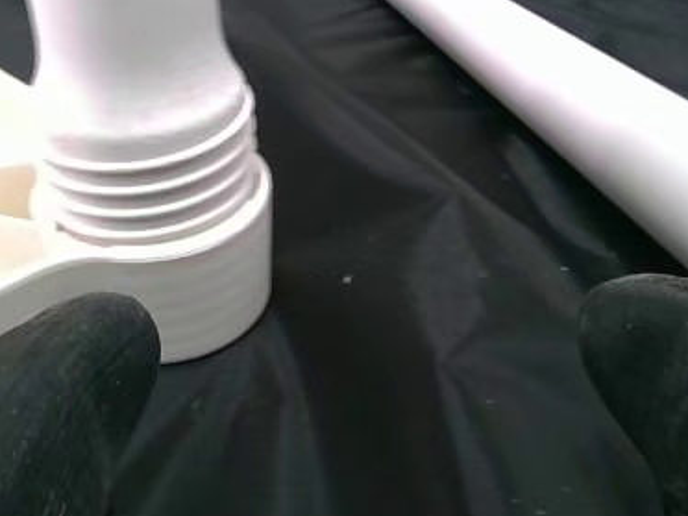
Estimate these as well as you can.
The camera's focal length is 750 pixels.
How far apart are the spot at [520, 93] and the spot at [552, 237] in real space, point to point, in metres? 0.049 m.
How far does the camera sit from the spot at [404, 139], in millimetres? 235 mm.
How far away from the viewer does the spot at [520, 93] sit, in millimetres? 222 mm.
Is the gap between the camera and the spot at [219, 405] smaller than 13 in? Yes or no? Yes.
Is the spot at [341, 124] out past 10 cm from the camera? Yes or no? Yes.
